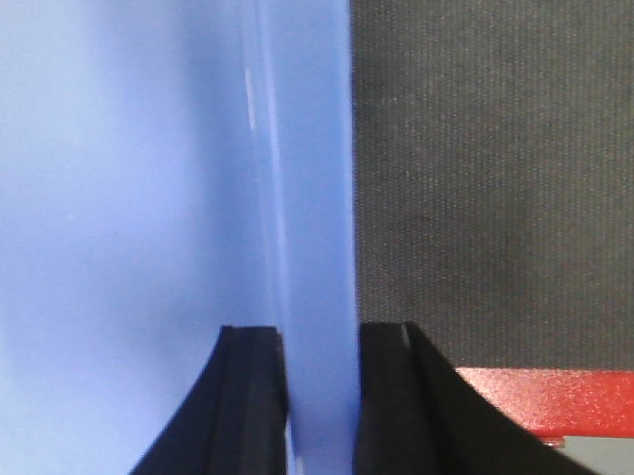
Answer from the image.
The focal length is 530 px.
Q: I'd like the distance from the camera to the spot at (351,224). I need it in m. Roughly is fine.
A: around 0.09 m
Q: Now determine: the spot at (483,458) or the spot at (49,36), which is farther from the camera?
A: the spot at (49,36)
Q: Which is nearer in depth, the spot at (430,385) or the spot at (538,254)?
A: the spot at (430,385)
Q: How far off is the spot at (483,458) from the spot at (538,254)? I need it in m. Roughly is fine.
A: around 0.16 m
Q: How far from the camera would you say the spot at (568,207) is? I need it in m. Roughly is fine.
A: around 0.21 m
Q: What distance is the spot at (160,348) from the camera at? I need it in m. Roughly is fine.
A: around 0.16 m
